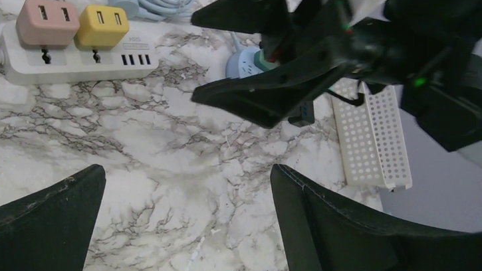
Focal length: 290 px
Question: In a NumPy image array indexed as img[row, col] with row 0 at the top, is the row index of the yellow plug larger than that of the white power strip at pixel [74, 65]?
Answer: no

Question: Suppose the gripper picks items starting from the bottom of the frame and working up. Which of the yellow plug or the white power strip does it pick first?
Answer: the white power strip

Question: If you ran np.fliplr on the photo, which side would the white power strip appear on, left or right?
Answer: right

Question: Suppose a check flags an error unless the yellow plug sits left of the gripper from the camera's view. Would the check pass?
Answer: yes

